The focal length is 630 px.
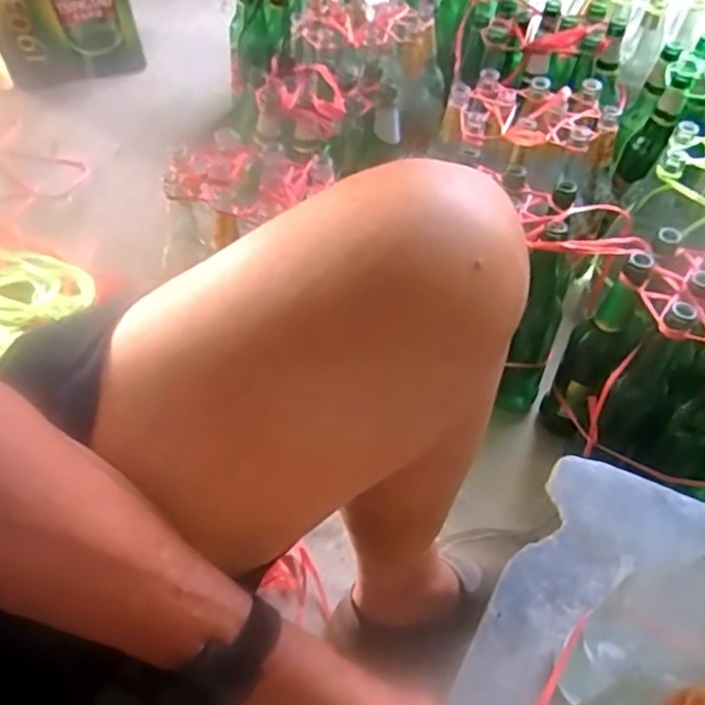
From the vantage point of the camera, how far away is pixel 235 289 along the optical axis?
1.051 ft

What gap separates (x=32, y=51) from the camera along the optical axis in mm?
1492

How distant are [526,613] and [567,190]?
489mm

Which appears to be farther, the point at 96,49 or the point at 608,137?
the point at 96,49

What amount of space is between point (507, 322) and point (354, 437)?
0.10 metres

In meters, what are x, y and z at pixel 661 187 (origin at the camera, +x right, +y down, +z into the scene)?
(0.396, -0.206, 0.851)

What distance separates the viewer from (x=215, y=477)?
32.4 cm

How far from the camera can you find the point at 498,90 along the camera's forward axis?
94.8 cm

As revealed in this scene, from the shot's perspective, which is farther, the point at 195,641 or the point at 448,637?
the point at 448,637

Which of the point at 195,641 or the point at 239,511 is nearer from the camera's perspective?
the point at 195,641

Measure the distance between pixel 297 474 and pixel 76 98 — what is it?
1525mm

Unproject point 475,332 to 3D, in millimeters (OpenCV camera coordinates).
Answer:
(61, -8, 316)

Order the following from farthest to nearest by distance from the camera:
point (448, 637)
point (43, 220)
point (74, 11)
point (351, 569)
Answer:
1. point (74, 11)
2. point (43, 220)
3. point (351, 569)
4. point (448, 637)

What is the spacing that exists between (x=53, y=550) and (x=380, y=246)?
8.02 inches

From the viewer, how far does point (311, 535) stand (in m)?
0.76

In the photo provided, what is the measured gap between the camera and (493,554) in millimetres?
695

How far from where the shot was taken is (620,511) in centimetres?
56.3

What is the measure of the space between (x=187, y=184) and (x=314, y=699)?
653 mm

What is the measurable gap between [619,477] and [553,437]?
25.8 cm

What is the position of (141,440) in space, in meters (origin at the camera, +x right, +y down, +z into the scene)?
(-0.107, 0.046, 0.317)

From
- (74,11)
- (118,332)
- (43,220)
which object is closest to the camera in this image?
(118,332)

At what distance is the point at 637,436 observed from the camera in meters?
0.75

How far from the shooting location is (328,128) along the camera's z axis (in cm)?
90.0
